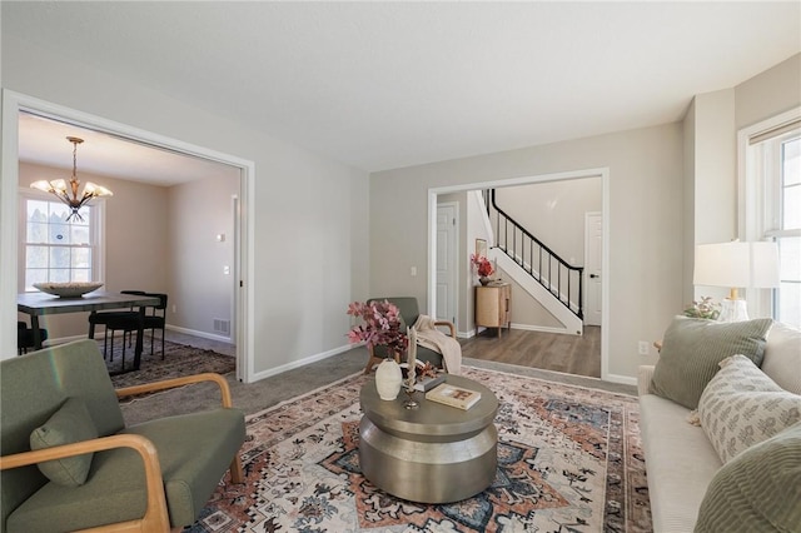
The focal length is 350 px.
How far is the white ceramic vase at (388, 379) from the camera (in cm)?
187.2
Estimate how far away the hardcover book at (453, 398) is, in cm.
188.3
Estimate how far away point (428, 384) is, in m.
2.070
